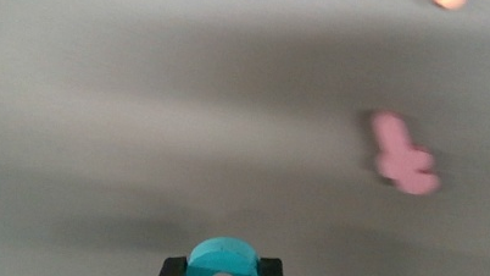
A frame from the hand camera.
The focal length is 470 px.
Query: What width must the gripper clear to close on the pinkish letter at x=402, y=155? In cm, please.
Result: My estimate is 1.7 centimetres.
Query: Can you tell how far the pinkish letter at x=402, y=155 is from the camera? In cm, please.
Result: Around 17.2 centimetres.
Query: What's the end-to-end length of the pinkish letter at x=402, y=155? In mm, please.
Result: 34 millimetres end to end.
